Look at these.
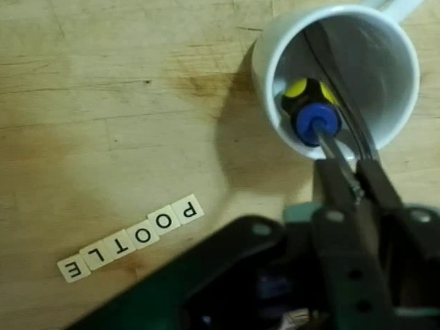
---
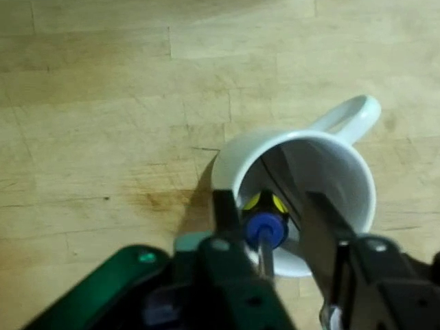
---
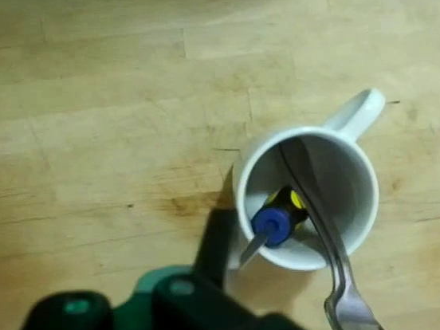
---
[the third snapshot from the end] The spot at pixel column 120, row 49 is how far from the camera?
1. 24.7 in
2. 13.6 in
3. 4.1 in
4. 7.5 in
2. 13.6 in

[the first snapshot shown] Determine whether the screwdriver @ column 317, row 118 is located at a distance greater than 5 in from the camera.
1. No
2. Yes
2. Yes

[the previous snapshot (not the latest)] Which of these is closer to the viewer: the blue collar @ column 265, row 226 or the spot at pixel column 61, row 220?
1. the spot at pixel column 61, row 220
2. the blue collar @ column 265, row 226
2. the blue collar @ column 265, row 226

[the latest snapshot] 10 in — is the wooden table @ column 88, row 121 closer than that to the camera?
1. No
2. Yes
1. No

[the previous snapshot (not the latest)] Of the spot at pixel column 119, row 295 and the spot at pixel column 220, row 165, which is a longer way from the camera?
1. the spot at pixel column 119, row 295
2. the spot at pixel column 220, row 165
2. the spot at pixel column 220, row 165

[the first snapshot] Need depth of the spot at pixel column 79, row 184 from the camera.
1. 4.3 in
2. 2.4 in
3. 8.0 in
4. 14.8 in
4. 14.8 in

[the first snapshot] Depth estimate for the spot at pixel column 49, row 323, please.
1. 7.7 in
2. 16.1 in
2. 16.1 in

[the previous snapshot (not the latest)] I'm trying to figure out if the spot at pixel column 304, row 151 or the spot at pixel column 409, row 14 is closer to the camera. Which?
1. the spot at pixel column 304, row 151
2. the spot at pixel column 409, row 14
1. the spot at pixel column 304, row 151

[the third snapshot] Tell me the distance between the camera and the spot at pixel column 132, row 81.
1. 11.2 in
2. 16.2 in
2. 16.2 in

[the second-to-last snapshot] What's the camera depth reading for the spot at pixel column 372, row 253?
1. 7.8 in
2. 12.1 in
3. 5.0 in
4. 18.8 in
3. 5.0 in

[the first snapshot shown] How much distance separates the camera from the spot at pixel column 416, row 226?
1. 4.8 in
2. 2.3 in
1. 4.8 in

